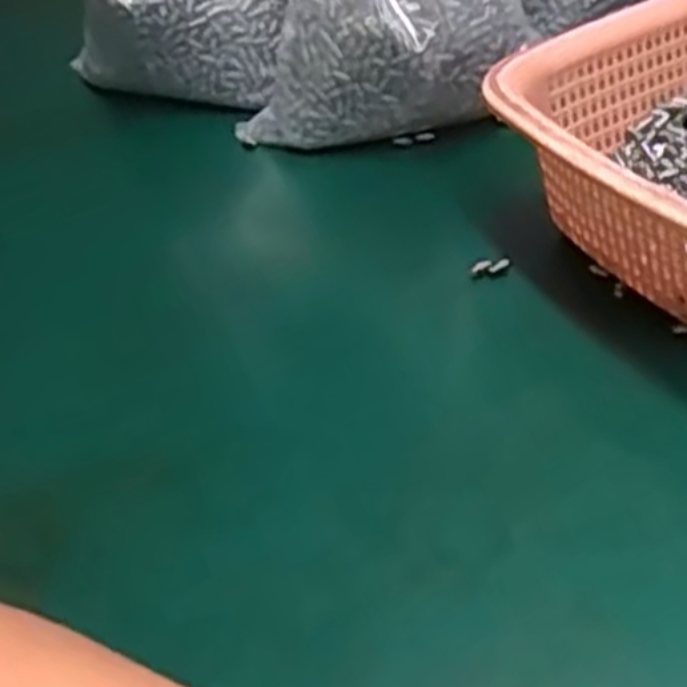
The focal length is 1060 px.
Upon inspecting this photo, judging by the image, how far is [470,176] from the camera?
1.706 feet

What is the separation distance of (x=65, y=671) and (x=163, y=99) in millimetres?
415

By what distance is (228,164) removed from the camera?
59.8cm

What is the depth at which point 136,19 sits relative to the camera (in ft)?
1.812

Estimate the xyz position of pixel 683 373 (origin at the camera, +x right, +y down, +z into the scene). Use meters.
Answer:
(0.123, 0.011, 0.375)

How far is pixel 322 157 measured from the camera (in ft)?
1.809

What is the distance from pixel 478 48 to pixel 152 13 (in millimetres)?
176

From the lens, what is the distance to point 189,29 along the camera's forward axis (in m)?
0.552

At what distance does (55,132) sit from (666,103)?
373mm

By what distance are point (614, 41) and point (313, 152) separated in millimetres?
171

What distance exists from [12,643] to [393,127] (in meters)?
0.327

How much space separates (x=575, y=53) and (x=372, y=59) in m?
0.099

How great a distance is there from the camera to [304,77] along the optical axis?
0.513 metres

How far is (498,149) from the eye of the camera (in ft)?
1.691

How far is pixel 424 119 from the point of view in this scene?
51.6 centimetres

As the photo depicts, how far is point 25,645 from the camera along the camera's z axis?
26.2 cm

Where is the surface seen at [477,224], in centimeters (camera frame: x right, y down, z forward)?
(6.6, -5.9, 51.8)

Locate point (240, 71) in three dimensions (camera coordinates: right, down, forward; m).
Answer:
(-0.056, -0.148, 0.569)
